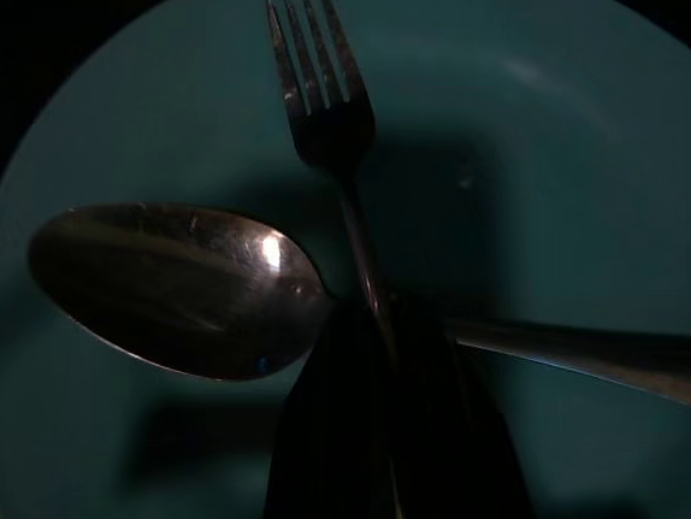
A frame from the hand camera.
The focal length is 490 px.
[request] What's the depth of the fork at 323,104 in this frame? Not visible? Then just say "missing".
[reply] 4.8 inches.
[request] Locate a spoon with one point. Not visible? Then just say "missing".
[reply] 173,283
